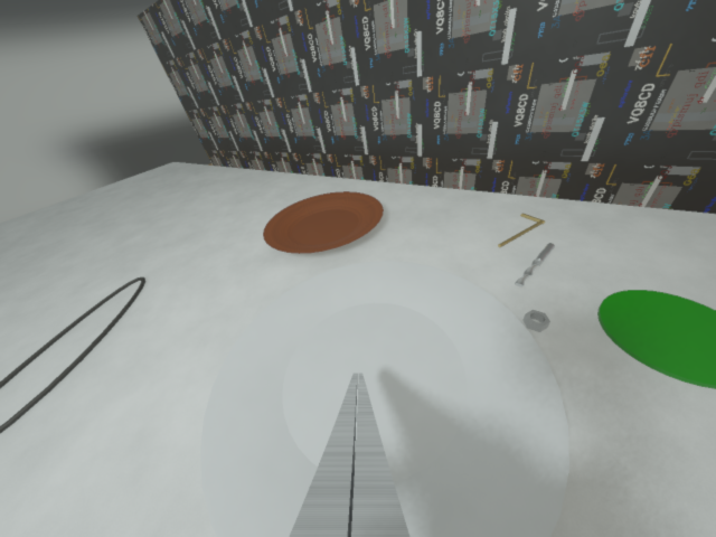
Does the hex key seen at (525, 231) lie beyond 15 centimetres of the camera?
Yes
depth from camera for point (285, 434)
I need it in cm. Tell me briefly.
Approximately 18.2 centimetres.
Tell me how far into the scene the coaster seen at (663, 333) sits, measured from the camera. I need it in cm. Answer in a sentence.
The camera is 19.5 centimetres from the coaster seen at (663, 333).
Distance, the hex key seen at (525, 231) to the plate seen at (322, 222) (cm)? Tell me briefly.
Roughly 29.0 centimetres.
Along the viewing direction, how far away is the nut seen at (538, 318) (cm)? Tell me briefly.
22.4 centimetres from the camera.
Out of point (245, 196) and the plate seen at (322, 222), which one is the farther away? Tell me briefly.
Point (245, 196), I'd say.
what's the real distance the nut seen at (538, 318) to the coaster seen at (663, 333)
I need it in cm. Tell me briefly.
Close to 8.1 centimetres.
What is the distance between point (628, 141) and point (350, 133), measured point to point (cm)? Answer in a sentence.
They're about 54.4 centimetres apart.
